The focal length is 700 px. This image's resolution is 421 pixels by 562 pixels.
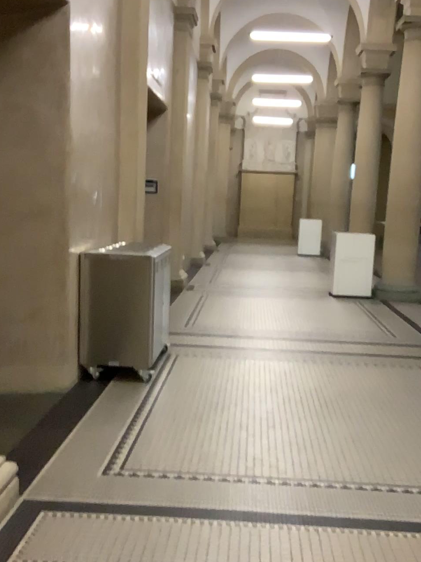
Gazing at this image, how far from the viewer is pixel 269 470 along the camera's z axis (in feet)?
12.5

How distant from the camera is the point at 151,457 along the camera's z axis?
156 inches

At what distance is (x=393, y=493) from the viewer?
3.55 metres

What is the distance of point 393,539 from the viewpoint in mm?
3054

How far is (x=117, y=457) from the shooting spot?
3.94 m

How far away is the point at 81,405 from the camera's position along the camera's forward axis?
4912 millimetres

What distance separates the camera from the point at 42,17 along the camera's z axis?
191 inches

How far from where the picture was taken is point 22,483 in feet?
11.6
